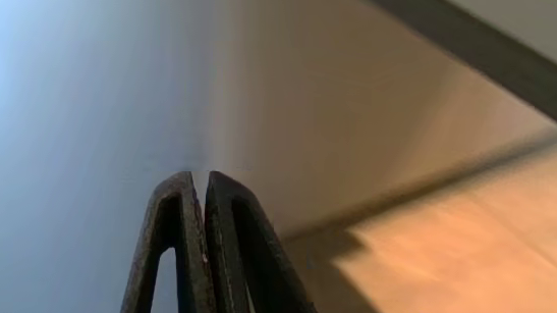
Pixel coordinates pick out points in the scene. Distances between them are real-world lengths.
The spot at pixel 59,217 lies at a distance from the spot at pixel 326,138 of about 19.3 in.
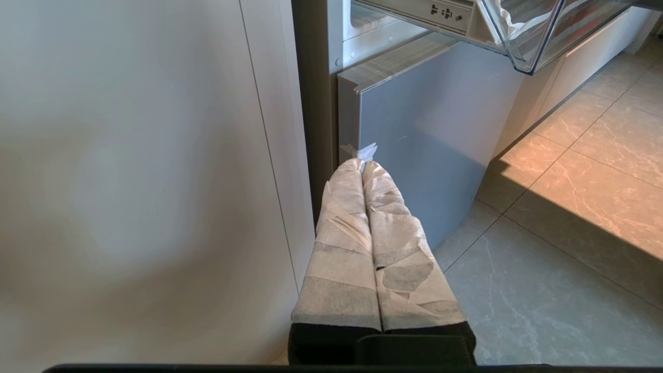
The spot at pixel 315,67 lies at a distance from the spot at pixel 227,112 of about 5.8 in.
